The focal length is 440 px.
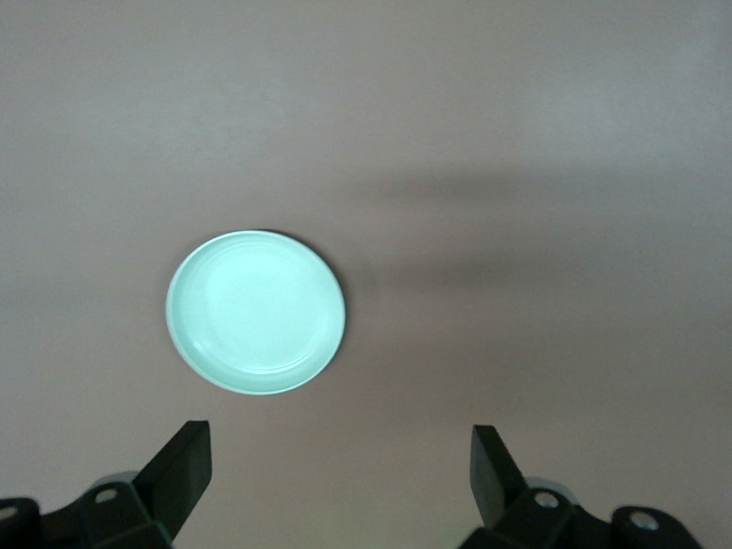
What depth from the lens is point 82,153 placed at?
1.531 ft

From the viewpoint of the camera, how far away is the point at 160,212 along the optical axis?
0.49 metres

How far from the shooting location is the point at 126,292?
51.2cm

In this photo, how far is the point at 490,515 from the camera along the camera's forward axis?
4.88 inches

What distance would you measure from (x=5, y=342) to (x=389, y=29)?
563mm

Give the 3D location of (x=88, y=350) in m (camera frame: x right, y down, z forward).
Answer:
(-0.337, 0.085, 0.528)

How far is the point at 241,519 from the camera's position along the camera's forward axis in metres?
0.61

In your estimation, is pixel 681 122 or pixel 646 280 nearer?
pixel 681 122

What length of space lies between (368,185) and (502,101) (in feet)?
0.56

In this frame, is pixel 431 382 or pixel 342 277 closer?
pixel 342 277

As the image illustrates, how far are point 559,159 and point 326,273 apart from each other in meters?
0.29

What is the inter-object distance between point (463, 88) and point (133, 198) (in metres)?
0.38

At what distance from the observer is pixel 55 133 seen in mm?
459

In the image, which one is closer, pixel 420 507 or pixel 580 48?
pixel 580 48

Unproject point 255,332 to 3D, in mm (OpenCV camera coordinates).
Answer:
(-137, 63, 532)

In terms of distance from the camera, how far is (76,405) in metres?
0.55

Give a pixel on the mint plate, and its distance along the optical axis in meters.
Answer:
[254, 310], 0.525 meters

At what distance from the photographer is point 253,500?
599mm
